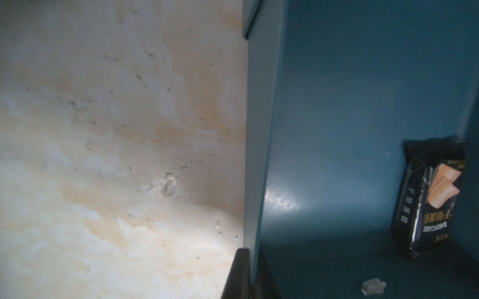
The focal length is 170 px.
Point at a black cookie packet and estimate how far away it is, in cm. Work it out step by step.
Location: (433, 178)
Edges: (421, 253), (437, 138)
Size in the image = √((437 − 421)² + (253 − 138)²) = 116 px
Actual size ≈ 8.5 cm
Distance = focal length × actual size ÷ size in the image = 170 × 8.5 ÷ 116 = 12.5 cm
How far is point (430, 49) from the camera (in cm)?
10.6
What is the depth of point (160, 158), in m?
0.103
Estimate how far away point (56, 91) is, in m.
0.084
